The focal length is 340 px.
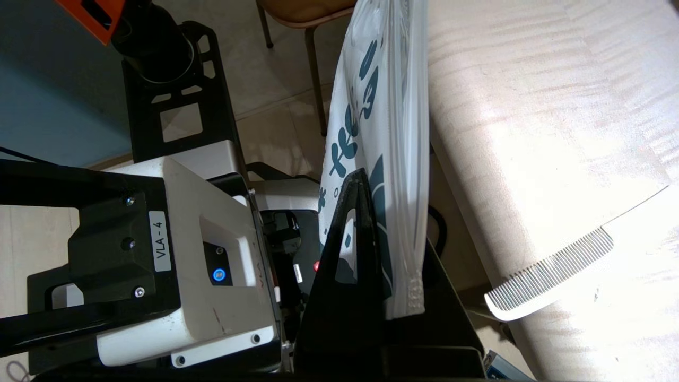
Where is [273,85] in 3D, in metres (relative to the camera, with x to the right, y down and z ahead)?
(-0.241, -0.370, 1.228)

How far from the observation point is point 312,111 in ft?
3.863

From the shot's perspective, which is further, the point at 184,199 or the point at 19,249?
the point at 19,249

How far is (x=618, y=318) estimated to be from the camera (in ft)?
0.769

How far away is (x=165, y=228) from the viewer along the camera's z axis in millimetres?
232

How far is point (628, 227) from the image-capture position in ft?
0.809

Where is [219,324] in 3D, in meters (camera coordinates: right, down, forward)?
(-0.095, 0.107, 0.268)

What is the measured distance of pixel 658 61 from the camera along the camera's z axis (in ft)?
0.919

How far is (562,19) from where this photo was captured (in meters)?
0.298

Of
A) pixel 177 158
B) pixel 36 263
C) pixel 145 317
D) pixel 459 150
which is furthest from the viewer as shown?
pixel 36 263

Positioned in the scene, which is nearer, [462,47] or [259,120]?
[462,47]

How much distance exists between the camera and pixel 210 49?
1.838 feet

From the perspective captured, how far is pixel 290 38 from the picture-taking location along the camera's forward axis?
4.164 feet

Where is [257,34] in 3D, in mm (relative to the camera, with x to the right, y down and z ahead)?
(-317, -583, 1299)

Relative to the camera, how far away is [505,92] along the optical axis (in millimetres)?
286

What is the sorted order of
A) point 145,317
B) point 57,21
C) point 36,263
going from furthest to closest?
point 36,263 → point 57,21 → point 145,317

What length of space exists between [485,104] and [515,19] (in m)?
0.088

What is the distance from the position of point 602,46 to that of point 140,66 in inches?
22.08

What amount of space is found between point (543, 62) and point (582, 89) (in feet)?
0.125

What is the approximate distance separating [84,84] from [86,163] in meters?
0.391

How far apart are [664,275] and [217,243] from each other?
41.6 centimetres

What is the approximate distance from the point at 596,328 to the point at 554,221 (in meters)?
0.077

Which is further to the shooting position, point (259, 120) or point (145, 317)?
point (259, 120)
